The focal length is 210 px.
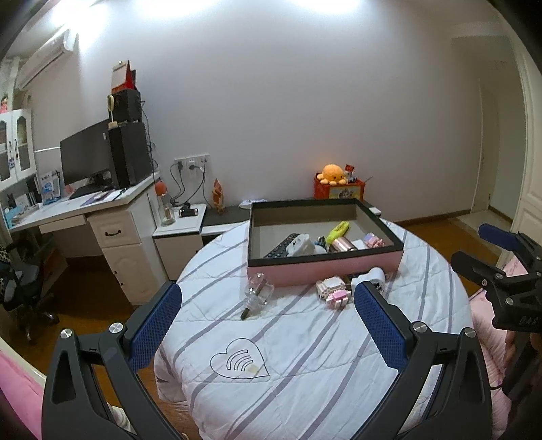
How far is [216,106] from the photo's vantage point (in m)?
1.165

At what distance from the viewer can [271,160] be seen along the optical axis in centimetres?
138.5

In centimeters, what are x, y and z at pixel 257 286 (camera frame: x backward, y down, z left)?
(-30.9, 9.7, 1.2)

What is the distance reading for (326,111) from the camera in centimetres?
128.0

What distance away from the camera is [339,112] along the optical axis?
129.1cm

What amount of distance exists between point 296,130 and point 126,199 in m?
1.125

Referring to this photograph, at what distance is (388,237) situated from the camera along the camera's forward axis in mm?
362

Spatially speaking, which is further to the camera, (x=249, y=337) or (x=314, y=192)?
(x=314, y=192)

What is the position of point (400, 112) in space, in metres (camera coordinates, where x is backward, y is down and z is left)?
(-1.331, -0.945, -1.157)

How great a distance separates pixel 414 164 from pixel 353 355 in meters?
2.018

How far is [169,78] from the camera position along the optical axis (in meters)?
1.016

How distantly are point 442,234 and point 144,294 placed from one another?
274.9cm

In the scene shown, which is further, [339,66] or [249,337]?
[339,66]

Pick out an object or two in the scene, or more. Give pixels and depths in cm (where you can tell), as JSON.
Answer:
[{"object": "striped tablecloth", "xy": [305, 372], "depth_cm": 19.0}, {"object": "clear glass bottle", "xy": [258, 293]}]

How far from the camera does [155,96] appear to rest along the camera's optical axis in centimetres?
105.3

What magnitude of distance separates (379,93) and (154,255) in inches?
77.87

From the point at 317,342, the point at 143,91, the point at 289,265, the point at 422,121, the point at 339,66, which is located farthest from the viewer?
the point at 422,121

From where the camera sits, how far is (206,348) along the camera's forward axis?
22.3 cm
